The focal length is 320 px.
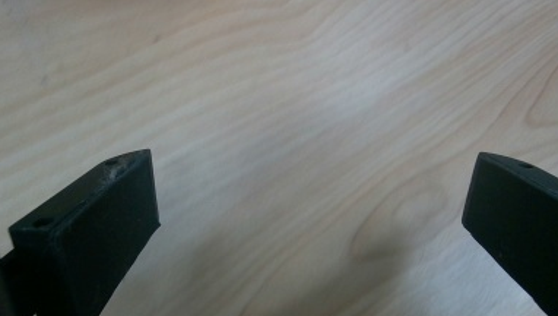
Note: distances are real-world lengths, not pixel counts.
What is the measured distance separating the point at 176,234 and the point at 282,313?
0.157 feet

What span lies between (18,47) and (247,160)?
0.429 ft

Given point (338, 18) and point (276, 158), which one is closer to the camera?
point (276, 158)

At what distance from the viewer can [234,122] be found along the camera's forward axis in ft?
0.45

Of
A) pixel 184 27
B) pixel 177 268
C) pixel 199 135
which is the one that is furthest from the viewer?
pixel 184 27

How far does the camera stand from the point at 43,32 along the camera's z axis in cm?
15.9

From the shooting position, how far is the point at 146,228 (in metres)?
0.08

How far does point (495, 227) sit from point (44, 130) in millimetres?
169

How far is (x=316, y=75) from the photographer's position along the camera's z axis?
0.15 m

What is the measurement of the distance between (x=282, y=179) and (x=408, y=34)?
9.8 centimetres

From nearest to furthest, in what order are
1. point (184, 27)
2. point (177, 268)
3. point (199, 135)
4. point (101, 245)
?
point (101, 245)
point (177, 268)
point (199, 135)
point (184, 27)

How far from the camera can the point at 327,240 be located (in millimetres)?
118

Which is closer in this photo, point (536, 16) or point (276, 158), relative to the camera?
point (276, 158)

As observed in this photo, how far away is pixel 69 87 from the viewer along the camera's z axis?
5.73 inches

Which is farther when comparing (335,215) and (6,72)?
(6,72)

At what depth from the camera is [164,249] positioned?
4.63 inches

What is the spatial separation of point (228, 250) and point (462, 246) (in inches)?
3.39

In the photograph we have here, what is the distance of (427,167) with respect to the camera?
0.13m

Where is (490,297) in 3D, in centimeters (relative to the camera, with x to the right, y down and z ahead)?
(7.3, 4.8, 11.0)

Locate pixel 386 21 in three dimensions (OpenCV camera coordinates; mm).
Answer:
(55, -69, 159)

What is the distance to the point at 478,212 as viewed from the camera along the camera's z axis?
8.4 centimetres

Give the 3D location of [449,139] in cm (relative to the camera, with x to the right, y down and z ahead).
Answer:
(7.2, -0.8, 13.3)

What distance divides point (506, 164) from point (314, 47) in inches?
3.99
